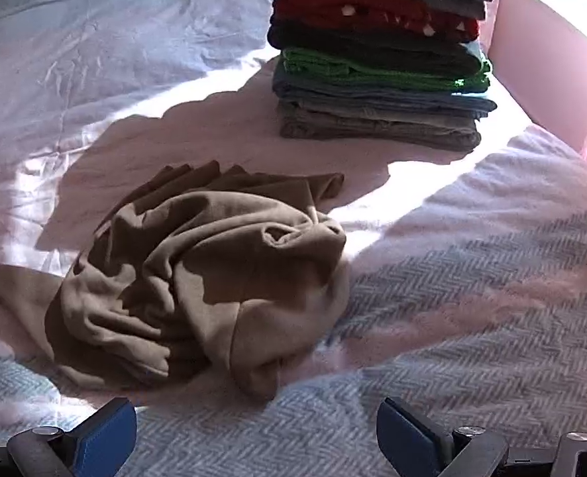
### Judge whether pixel 258,299 lies more than 30 cm away from the camera.
Yes

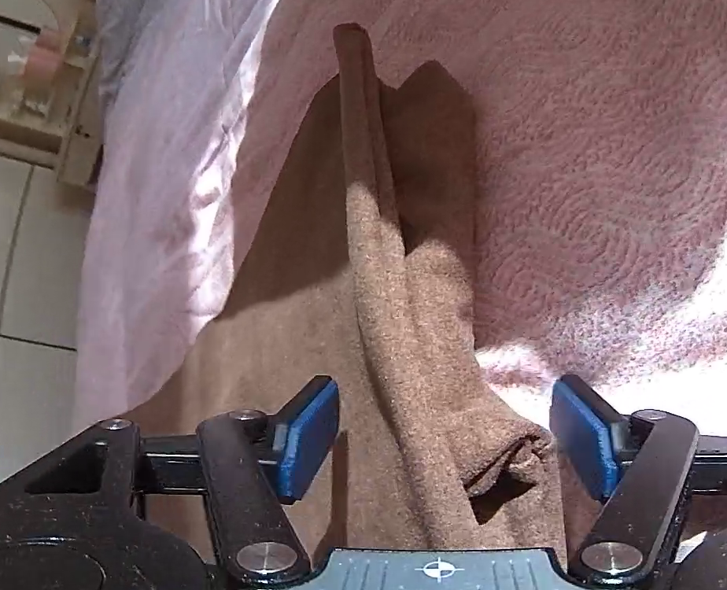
### Judge whether pixel 145,555 lies more than 3 cm away from the camera.
Yes

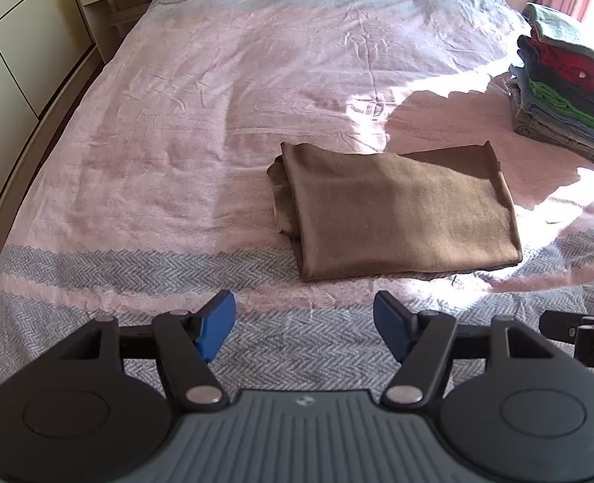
### Judge whether pixel 167,21 lies more than 140 cm away from the camera.
No

